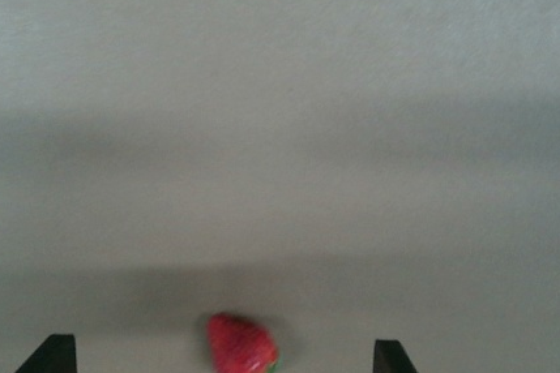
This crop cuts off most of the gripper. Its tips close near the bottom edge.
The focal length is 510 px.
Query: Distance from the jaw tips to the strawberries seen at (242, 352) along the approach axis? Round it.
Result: 0.06 m in the pointing direction.
